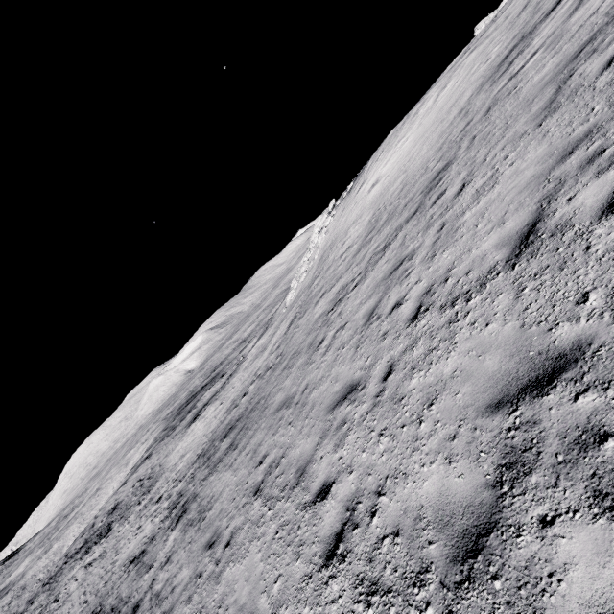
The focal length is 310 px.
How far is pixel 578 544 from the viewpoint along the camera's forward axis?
7.18ft

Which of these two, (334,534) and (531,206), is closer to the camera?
(334,534)

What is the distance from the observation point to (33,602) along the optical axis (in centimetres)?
2944

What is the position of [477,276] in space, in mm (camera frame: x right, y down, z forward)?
(2845, -505, 5129)

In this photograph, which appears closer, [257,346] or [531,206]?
[531,206]

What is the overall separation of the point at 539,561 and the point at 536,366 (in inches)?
68.4

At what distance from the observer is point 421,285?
22.0ft

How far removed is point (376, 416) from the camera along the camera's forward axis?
17.2ft

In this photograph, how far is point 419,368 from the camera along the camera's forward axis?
5.00 metres

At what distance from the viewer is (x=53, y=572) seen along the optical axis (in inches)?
1296

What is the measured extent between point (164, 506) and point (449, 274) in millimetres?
21068

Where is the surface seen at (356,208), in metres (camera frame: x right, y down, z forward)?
(3.09, -6.14, 19.17)

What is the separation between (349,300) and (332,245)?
33.5ft

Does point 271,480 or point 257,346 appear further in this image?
point 257,346

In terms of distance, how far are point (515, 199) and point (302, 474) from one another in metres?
6.65

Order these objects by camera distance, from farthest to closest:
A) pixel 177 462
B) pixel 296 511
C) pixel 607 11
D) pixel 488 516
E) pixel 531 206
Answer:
pixel 177 462
pixel 607 11
pixel 296 511
pixel 531 206
pixel 488 516

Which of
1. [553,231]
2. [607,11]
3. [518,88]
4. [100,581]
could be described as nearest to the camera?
[553,231]

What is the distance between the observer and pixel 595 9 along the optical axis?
7.63m

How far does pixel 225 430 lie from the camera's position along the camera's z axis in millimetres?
16672

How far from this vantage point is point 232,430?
15.1 meters

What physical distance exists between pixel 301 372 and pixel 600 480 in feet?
28.9

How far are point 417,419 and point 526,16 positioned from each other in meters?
17.8

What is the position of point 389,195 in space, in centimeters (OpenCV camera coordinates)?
(402, -541, 1486)
